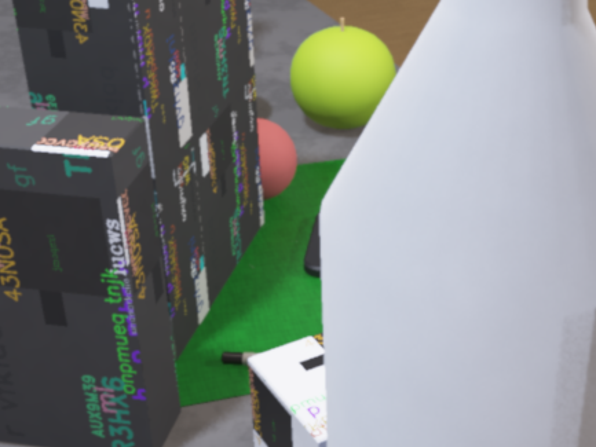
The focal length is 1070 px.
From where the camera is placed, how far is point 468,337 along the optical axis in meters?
0.23

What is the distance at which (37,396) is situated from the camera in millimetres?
524

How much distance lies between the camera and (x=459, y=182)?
8.85 inches

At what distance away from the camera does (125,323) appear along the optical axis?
0.49 m

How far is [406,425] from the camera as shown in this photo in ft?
0.81

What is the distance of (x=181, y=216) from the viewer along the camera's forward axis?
58.0 centimetres

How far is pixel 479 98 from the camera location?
0.22 m

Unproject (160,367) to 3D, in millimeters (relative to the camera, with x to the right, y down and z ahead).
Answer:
(-66, 70, 523)

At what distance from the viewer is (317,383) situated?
0.42 m

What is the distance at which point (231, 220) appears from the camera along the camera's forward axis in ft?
2.17
